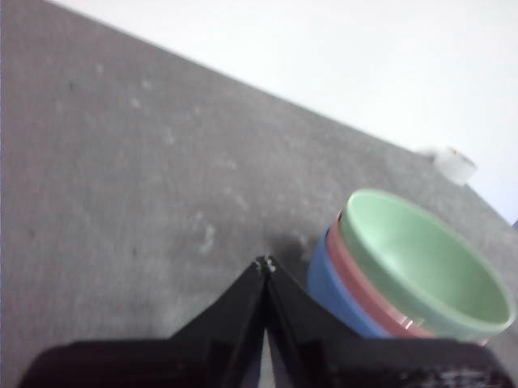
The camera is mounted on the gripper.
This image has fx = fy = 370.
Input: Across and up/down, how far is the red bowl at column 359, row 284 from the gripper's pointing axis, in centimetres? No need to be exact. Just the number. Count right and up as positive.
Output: 6, -7
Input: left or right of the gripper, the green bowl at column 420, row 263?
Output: right
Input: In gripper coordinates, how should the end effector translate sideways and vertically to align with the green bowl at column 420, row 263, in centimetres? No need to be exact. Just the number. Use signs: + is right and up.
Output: 15, -12
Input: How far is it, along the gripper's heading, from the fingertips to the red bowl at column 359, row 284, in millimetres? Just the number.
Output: 99
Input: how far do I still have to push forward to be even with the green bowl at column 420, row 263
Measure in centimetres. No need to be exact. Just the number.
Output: 20
